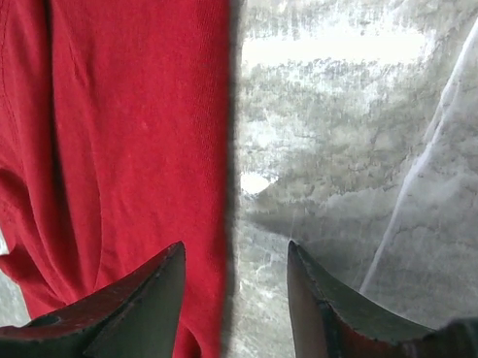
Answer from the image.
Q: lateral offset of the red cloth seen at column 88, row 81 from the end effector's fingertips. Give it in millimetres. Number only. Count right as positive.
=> -66
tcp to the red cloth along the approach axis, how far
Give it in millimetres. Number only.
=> 68
